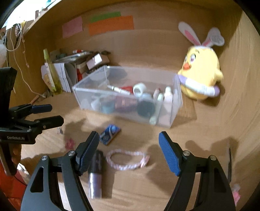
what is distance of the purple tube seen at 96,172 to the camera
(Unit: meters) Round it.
0.13m

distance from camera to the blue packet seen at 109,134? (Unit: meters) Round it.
0.20m

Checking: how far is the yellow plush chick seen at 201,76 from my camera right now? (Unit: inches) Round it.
8in

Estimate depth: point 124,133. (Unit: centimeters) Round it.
21cm

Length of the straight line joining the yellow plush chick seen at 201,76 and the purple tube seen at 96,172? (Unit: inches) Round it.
12in

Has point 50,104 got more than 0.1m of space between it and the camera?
yes

